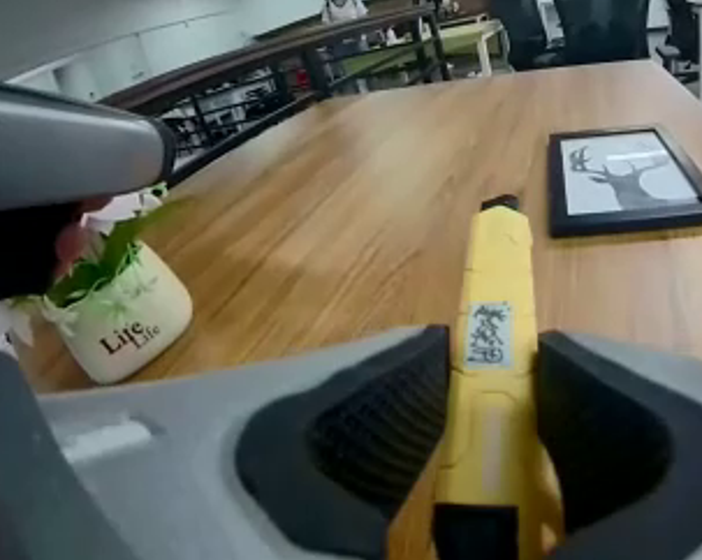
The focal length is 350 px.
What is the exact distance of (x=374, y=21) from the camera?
136.4 centimetres

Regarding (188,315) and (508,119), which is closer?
(188,315)

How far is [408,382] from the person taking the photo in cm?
9.5

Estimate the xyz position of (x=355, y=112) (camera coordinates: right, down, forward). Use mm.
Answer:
(-8, -412, 835)

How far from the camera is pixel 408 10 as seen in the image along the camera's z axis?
5.140ft

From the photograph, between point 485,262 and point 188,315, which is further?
point 188,315

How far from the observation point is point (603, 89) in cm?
45.6

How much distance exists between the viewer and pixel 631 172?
0.849ft

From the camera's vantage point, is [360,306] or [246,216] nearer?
[360,306]

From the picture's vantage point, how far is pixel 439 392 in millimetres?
110

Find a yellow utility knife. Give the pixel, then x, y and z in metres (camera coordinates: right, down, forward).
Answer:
(487, 364), at (0.043, 0.030, 0.115)

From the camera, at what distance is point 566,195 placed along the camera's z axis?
0.275m

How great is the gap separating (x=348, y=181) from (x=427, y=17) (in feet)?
6.541

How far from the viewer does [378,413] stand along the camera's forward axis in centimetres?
8.7

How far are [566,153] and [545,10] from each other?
531.4cm

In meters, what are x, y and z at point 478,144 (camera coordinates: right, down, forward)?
(0.176, -0.190, 0.454)

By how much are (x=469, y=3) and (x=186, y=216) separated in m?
5.515

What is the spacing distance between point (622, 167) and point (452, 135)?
0.988 ft
